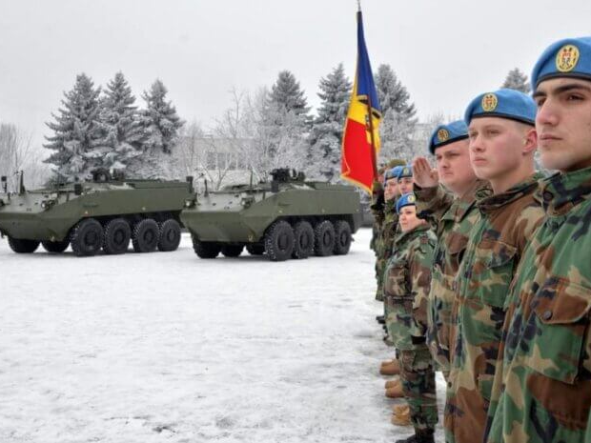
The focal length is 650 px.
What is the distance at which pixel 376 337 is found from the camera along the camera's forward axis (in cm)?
635

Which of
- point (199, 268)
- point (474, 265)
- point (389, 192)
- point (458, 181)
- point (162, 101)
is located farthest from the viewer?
point (162, 101)

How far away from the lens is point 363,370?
5139mm

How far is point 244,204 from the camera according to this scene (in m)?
13.7

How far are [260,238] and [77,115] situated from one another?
27.8m

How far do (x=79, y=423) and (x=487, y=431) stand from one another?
9.65 feet

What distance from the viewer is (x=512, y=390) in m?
1.42

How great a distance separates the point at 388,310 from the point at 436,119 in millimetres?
48217

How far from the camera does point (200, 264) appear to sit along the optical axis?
13660 mm

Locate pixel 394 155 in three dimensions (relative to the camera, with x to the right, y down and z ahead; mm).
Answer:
(5989, -3995, 39782)

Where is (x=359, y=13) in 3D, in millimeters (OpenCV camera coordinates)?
(845, -2730, 8603)

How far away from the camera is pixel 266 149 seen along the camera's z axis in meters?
37.1

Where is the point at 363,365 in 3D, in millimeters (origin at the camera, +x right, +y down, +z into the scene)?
(550, 1162, 5287)

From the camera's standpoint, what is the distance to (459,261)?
2.46 m

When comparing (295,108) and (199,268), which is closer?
(199,268)

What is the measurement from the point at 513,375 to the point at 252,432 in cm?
254

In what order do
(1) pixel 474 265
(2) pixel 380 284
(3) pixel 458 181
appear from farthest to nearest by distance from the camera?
(2) pixel 380 284 > (3) pixel 458 181 > (1) pixel 474 265

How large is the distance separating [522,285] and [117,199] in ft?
49.3

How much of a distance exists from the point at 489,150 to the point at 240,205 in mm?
11666

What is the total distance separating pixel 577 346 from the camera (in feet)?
4.15

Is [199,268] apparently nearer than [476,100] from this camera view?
No

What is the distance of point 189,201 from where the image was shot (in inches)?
573
